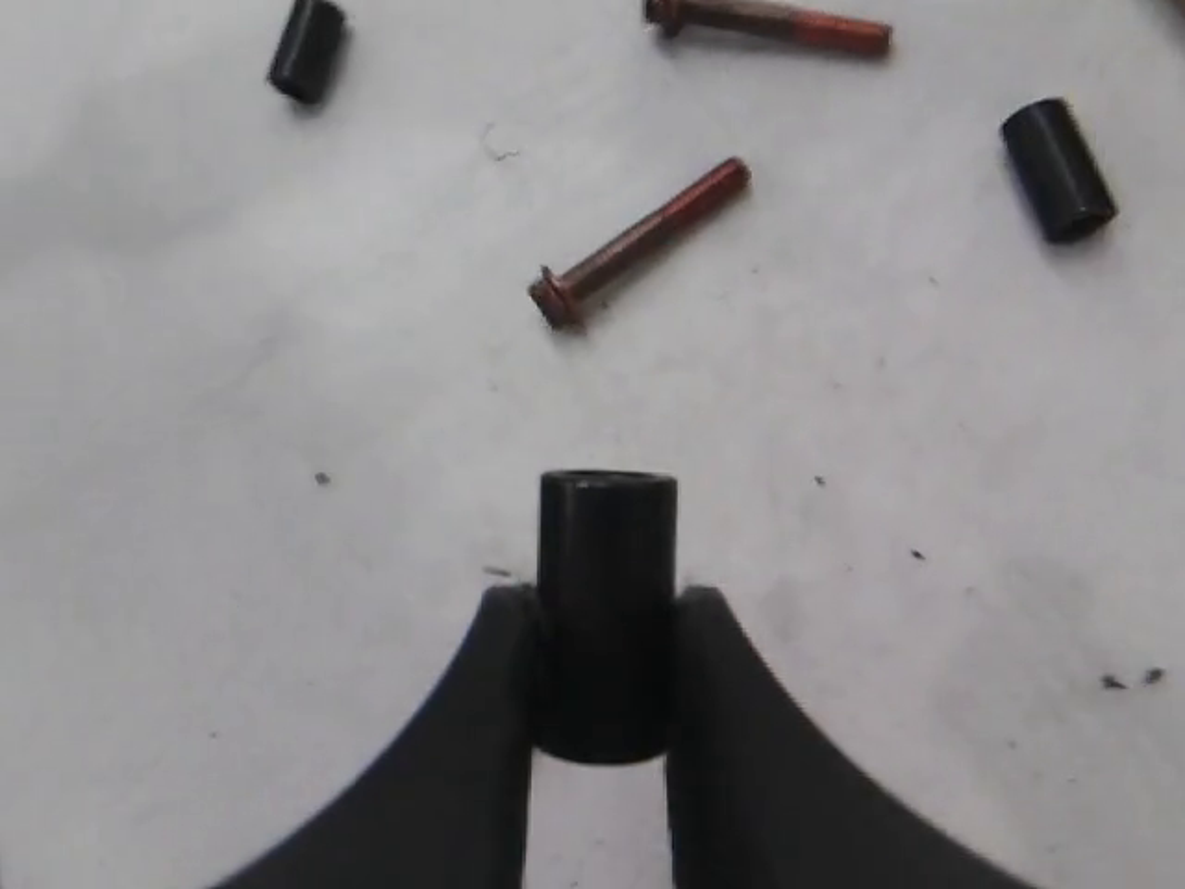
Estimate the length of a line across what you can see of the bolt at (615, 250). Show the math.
Real span ≈ 7.0 cm
Endpoints: (543, 310), (728, 159)
Apparent span = sqrt((728 - 543)^2 + (310 - 159)^2) = 239 px
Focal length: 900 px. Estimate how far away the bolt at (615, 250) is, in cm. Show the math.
Depth = focal length * real span / apparent span = 900 * 7.0 / 239 = 26.4 cm
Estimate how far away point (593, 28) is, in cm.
29.5
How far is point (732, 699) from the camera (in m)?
0.088
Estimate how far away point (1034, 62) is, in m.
0.255
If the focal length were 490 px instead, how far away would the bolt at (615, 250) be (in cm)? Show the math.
Depth = focal length * real span / apparent span = 490 * 7.0 / 239 = 14.4 cm
